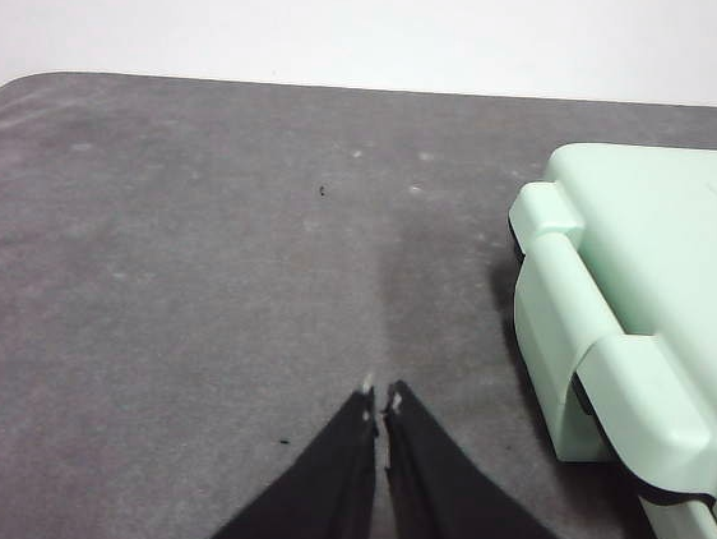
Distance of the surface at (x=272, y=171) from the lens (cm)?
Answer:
48.1 cm
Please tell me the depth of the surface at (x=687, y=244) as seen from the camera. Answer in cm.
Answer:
23.8 cm
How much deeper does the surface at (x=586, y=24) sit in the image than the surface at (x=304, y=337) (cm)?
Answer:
33.7 cm
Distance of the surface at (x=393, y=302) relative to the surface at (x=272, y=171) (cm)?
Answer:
19.4 cm
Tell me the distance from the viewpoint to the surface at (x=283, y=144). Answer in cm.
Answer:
53.0 cm
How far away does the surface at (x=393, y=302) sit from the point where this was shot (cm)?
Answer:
34.2 cm
